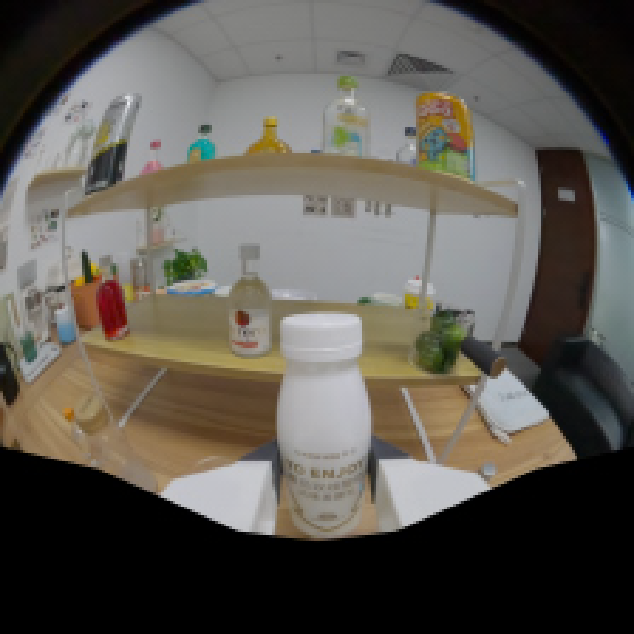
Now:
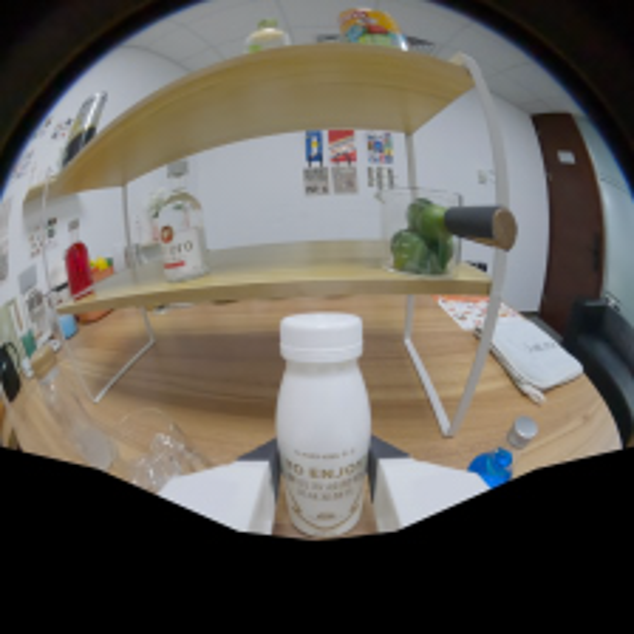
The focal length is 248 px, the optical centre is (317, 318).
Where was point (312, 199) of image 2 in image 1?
[310, 218]
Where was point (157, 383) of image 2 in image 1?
[183, 414]
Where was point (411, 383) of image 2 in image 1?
[405, 424]
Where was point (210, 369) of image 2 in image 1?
[234, 403]
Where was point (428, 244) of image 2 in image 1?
[445, 353]
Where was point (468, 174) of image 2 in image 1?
hidden
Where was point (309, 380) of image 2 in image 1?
moved
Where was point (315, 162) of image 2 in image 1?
hidden
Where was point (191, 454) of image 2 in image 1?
hidden
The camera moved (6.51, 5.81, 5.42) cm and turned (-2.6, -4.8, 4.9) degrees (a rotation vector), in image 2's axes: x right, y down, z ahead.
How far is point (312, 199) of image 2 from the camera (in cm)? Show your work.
Same point in image 1: (310, 218)
Lens distortion: too large to triangulate
Depth by eye: about 177.6 cm
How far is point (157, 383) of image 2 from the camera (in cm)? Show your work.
Same point in image 1: (183, 414)
Lens distortion: too large to triangulate
Depth by eye: about 30.2 cm
